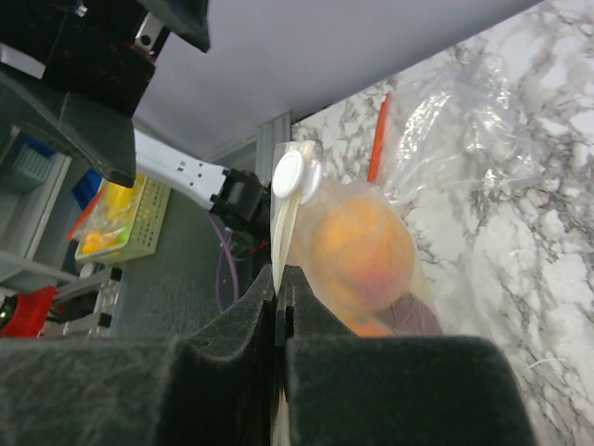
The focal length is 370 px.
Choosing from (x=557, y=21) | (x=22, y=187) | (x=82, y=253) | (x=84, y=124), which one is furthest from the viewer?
(x=22, y=187)

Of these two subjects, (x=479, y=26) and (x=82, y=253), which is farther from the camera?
(x=82, y=253)

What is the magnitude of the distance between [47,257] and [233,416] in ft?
9.16

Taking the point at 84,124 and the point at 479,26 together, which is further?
the point at 479,26

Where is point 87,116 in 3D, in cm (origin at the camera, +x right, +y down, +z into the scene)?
(-11.2, -5.7, 19.2)

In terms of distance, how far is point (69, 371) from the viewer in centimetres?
3.2

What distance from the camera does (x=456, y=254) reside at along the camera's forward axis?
0.48 metres

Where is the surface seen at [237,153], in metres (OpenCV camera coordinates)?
(-0.146, -0.168, 0.868)

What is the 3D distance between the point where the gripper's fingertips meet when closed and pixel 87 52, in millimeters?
168

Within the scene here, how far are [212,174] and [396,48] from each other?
1.409ft

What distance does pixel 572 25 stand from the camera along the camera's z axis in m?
0.53

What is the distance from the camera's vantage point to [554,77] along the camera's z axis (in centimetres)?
51.3

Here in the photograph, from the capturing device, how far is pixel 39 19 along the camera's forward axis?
19.7cm

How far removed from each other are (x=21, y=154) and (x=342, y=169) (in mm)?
2146

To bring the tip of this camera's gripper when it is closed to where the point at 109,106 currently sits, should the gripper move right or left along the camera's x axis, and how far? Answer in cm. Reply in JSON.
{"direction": "left", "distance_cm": 10.9}

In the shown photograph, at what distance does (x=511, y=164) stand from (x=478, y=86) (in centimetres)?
16.1

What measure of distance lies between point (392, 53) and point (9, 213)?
96.81 inches

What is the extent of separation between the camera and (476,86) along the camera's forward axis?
0.58 meters

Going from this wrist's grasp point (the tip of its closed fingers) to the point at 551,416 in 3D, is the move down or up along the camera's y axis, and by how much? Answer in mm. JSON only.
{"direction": "down", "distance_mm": 172}

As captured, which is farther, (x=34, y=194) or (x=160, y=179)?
(x=34, y=194)

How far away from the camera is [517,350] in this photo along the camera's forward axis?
39.7 cm

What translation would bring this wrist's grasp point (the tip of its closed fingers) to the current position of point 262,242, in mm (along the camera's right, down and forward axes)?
(-59, 15, 514)

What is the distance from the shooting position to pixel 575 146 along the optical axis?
45.7 cm

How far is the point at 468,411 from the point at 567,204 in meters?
0.51

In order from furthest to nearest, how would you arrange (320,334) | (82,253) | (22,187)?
(22,187), (82,253), (320,334)

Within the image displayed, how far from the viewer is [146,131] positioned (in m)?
0.84

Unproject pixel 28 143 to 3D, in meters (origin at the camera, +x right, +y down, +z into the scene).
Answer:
(-1.545, -0.463, 2.062)
